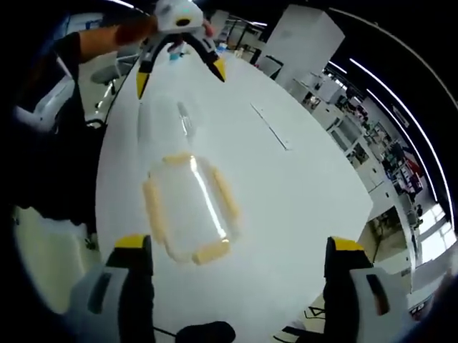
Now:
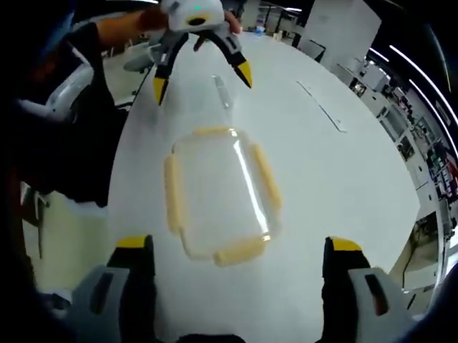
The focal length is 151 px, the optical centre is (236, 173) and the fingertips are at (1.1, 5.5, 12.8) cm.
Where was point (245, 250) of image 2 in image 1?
[215, 251]
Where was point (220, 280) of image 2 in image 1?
[200, 275]
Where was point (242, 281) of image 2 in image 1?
[216, 275]
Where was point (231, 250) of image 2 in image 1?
[205, 251]
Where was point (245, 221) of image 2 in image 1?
[211, 228]
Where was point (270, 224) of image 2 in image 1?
[230, 230]
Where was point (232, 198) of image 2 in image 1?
[199, 211]
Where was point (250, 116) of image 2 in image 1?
[208, 143]
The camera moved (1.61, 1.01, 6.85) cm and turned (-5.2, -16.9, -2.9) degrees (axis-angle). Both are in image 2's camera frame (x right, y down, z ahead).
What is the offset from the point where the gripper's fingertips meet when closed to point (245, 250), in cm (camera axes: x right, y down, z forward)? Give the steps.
Same point in image 1: (215, 251)
Lens distortion: too large to triangulate
Estimated depth: about 18.5 cm
Right of the camera: about 1.2 cm
Down from the camera: about 10.4 cm
From the fingertips = (right, down, depth) - fingertips = (1.2, 10.4, 18.5) - (1.1, 5.5, 12.8) = (0.1, 4.9, 5.7) cm
Between the fingers? no
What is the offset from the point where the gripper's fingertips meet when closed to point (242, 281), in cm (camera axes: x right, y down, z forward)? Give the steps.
Same point in image 1: (216, 275)
Lens distortion: significant, but it mostly cancels in the depth
With the camera's turn undone = (216, 275) rotated by (5.2, 16.9, 2.9) degrees = (256, 256)
Disparity in y = 256 - 281 = -25 px
Pixels from centre = 256 - 173 = 83 px
Depth = (focal length * move down - pixels from centre * move ahead) / disparity = (151 * 1.01 - 83 * 6.85) / (-25) = (152.51 - 568.55) / (-25) = -416.04 / (-25) = 16.6 cm
Right of the camera: about 0.7 cm
Down from the camera: about 14.7 cm
From the fingertips = (right, down, depth) - fingertips = (0.7, 14.7, 16.6) - (1.1, 5.5, 12.8) = (-0.4, 9.2, 3.8) cm
Between the fingers? no
